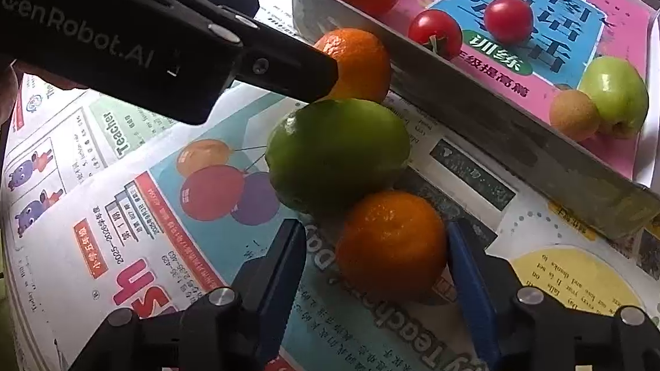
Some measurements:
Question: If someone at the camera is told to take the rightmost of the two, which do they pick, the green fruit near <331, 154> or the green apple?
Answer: the green apple

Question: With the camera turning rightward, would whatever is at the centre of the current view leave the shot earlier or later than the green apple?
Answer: earlier

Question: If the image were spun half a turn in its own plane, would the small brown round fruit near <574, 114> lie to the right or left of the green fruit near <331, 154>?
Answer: left

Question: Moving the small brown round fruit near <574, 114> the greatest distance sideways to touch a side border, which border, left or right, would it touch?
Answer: left

